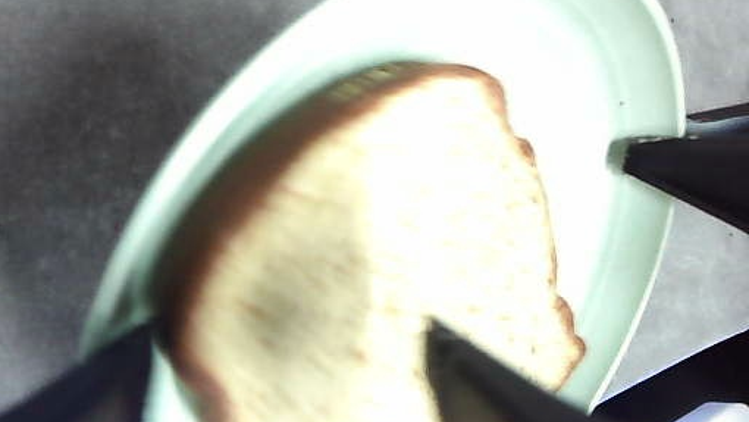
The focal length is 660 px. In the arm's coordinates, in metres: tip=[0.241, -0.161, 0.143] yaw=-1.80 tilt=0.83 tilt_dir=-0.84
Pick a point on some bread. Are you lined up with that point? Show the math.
Bread: pixel (385, 211)
Going straight down, the gripper lands at: (279, 339)
Offset right in the image ≈ 0.023 m
Offset up in the image ≈ 0.029 m
Image right, in the arm's axes = (cos(yaw), sin(yaw)) = (cos(-1.80), sin(-1.80)) = (-0.227, -0.974)
Image up, in the arm's axes = (-sin(yaw), cos(yaw)) = (0.974, -0.227)
Move = offset right × image right + offset up × image up = 0.023 × (-0.227, -0.974) + 0.029 × (0.974, -0.227) = (0.023, -0.029) m
Target = tip + move = (0.241, -0.161) + (0.023, -0.029) = (0.264, -0.190) m
Length of the move = √(0.023² + (-0.029)²) = 0.037 m
Lined up (within 0.02 m)? 0.037 ≥ 0.02, so no
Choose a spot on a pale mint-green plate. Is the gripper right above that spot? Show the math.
Pale mint-green plate: pixel (538, 8)
Going straight down, the gripper lands at: (279, 339)
Offset right in the image ≈ 0.076 m
Offset up in the image ≈ 0.094 m
Image right, in the arm's axes = (cos(yaw), sin(yaw)) = (cos(-1.80), sin(-1.80)) = (-0.227, -0.974)
Image up, in the arm's axes = (-sin(yaw), cos(yaw)) = (0.974, -0.227)
Move = offset right × image right + offset up × image up = 0.076 × (-0.227, -0.974) + 0.094 × (0.974, -0.227) = (0.074, -0.095) m
Target = tip + move = (0.241, -0.161) + (0.074, -0.095) = (0.315, -0.256) m
Length of the move = √(0.074² + (-0.095)²) = 0.120 m
Lined up (within 0.02 m)? 0.120 ≥ 0.02, so no
